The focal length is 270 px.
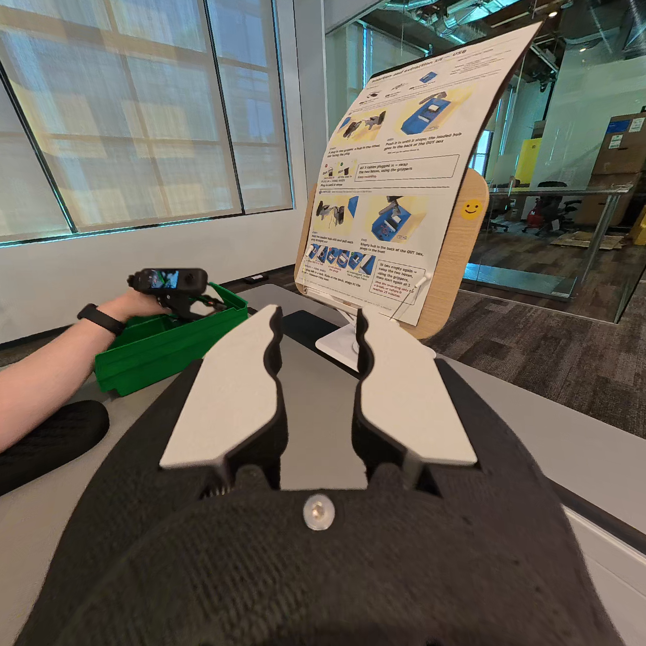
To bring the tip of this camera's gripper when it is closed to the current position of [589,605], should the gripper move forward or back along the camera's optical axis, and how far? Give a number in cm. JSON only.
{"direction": "back", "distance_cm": 10.3}

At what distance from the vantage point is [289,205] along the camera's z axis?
354.7cm

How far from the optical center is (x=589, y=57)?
417.9cm

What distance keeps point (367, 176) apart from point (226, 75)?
3270 millimetres

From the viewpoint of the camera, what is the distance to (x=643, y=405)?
1.314 metres

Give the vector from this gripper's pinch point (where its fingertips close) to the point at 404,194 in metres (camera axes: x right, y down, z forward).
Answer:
(0.121, -0.181, 0.252)

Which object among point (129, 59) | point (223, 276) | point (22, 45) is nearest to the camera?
point (22, 45)

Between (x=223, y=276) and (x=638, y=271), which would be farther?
(x=223, y=276)

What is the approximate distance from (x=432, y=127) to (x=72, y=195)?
2.906 metres

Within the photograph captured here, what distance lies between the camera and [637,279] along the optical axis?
1.846 metres

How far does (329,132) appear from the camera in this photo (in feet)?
10.695

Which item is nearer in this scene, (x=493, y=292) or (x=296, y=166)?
(x=493, y=292)

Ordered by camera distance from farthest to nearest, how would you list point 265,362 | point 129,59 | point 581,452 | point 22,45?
1. point 129,59
2. point 22,45
3. point 581,452
4. point 265,362

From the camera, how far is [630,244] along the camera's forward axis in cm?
391.0

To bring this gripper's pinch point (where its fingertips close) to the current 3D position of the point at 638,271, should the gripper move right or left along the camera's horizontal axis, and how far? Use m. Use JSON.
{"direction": "right", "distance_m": 2.274}

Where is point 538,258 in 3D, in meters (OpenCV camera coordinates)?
(2.840, -0.845, 3.572)

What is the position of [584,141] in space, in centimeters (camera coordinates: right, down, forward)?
(420.5, -291.8, 435.6)

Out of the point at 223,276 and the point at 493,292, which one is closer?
the point at 493,292

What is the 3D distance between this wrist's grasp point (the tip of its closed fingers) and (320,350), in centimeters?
45.9

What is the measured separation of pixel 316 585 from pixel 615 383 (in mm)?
2132

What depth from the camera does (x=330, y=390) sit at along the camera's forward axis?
1.596ft

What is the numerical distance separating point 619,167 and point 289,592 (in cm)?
619.8

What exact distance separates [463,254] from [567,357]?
189.9 centimetres

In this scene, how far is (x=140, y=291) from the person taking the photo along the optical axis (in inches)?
17.98

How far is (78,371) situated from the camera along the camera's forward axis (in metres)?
0.450

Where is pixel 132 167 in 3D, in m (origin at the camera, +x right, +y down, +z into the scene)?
(-1.668, -1.367, 2.377)

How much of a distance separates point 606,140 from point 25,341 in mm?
7293
